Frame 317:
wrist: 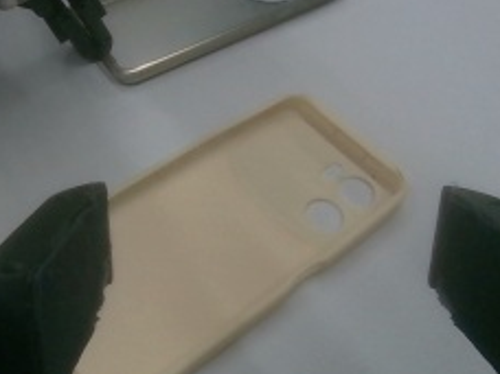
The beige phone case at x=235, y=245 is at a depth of 20.2 cm.
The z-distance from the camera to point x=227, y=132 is 23.0 cm.
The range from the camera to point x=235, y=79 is 26.2 cm.
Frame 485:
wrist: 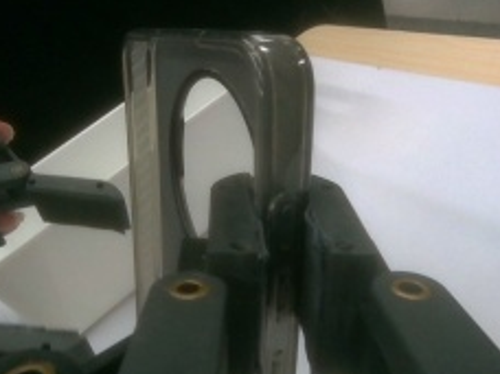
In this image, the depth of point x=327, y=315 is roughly 7.8 cm.
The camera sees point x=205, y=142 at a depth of 33.6 cm.
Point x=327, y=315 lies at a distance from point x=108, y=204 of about 13.0 cm.
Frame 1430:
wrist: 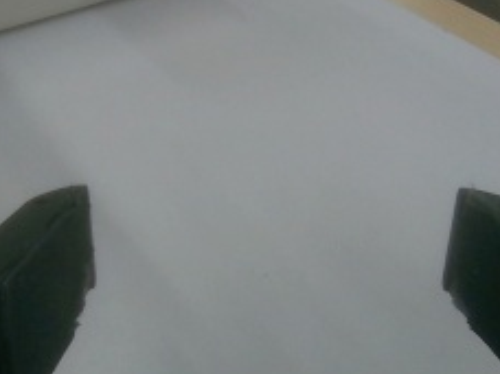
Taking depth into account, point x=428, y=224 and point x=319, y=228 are 5.9 cm apart.
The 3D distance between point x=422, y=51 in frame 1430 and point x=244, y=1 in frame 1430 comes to 14.5 cm.
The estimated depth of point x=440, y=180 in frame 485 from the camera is 33.2 cm.
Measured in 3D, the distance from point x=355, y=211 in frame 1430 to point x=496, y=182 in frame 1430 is 8.9 cm.
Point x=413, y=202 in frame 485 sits 32.6 cm from the camera.
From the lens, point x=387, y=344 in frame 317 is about 18.5 cm away.
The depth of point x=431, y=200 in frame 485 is 32.1 cm.
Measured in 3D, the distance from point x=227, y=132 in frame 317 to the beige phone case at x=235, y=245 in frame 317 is 5.9 cm.
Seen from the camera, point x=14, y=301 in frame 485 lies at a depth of 30.1 cm.
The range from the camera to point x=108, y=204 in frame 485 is 18.7 cm.
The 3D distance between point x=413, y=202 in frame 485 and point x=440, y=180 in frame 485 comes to 2.5 cm.
